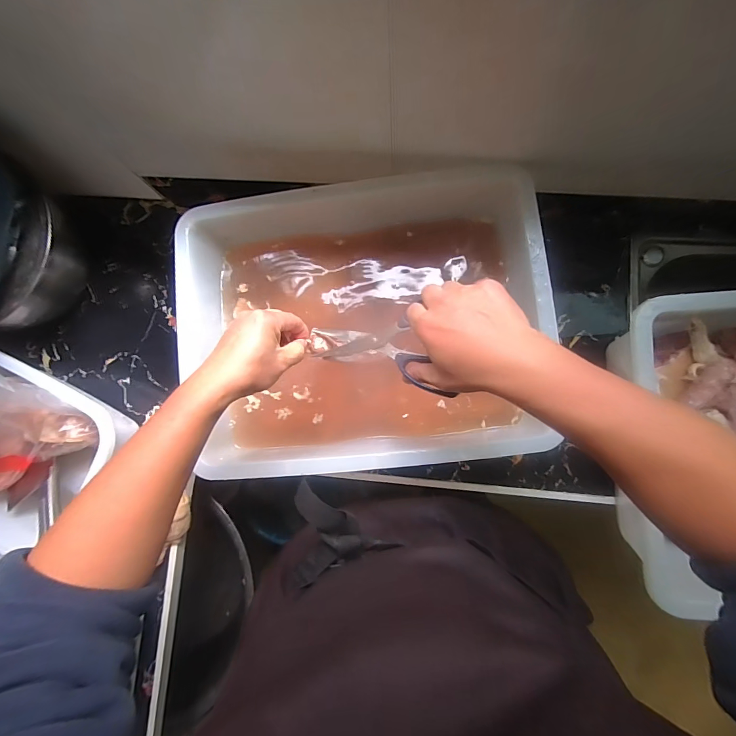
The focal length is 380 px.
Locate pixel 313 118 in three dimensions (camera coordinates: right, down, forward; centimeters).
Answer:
(-7.5, -34.7, 52.3)

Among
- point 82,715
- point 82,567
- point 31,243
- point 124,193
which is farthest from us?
point 124,193

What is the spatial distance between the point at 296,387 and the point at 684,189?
67.5cm

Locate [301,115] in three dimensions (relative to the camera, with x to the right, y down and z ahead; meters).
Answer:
(-0.093, -0.351, 0.523)

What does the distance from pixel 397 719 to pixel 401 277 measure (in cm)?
49.9

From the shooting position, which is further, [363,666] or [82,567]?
[82,567]

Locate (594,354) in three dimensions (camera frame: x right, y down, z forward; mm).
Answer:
(364, -22, 603)

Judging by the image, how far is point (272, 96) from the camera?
1.674 feet

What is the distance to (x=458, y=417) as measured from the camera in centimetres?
56.2

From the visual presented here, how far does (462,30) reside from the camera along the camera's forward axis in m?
0.454

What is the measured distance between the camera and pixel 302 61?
1.590 ft

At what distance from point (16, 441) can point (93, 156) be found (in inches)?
17.69

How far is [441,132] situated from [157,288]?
0.536 meters

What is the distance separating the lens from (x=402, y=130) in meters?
0.527

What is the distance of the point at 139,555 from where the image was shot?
0.978 feet

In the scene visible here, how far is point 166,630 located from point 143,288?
0.590 meters

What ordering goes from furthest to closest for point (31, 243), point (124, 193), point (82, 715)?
1. point (124, 193)
2. point (31, 243)
3. point (82, 715)

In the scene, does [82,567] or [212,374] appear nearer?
[82,567]

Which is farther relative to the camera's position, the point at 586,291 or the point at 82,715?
the point at 586,291

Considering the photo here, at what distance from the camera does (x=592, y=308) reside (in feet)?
2.034

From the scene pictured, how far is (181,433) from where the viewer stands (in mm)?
326

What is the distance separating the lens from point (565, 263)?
0.626m

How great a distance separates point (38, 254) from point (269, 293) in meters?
0.319
